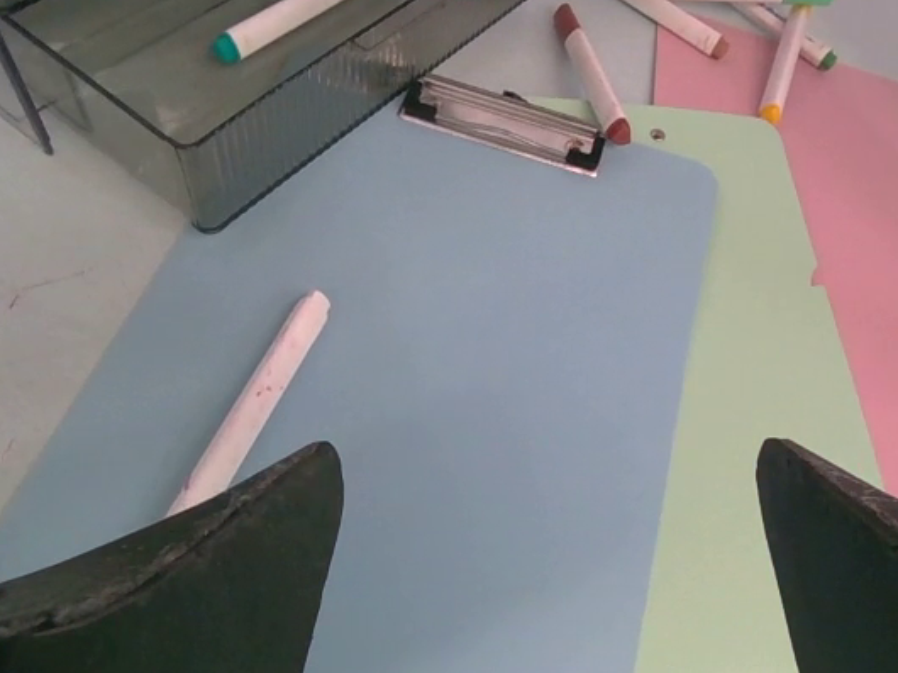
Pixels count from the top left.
Which side of the fingers is the blue clipboard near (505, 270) on, and how far over, in inches? Tell me briefly.
Looks like 0.7 inches to the left.
Work out how far the gripper fingertips are from the white stick near (241, 426). [inches] Tell me briefly.
6.0 inches in a straight line.
Robot self-check: advance 3 inches in gripper direction; still short of the blue clipboard? (Y/N)
Y
